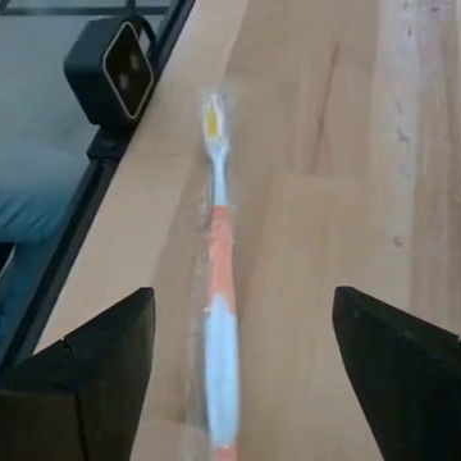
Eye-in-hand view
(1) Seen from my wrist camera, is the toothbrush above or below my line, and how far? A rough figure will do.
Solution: Down 6 cm
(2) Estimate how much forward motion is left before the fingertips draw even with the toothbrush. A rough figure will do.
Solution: 4 cm
